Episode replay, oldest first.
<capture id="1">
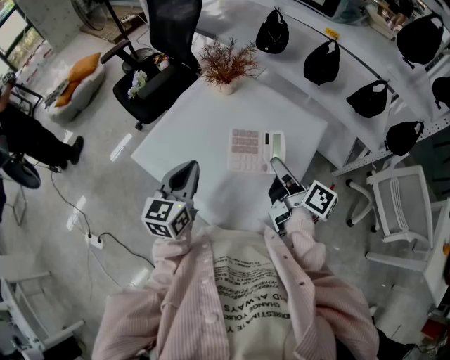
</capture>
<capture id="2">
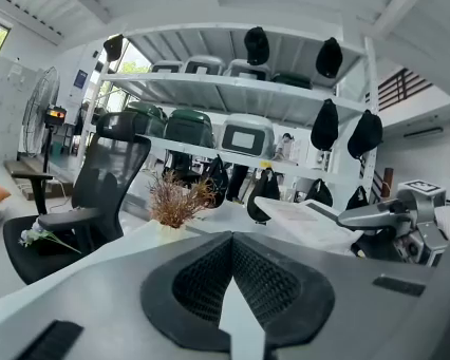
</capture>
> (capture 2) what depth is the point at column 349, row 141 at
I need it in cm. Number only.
68.8
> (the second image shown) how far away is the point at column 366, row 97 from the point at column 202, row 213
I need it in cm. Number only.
127.1
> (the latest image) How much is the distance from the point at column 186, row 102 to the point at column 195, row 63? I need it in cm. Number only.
48.0
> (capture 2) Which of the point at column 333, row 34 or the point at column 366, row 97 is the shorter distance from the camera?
point at column 366, row 97
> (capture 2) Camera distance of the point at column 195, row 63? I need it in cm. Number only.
91.2
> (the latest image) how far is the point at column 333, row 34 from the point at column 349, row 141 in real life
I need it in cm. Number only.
153.8
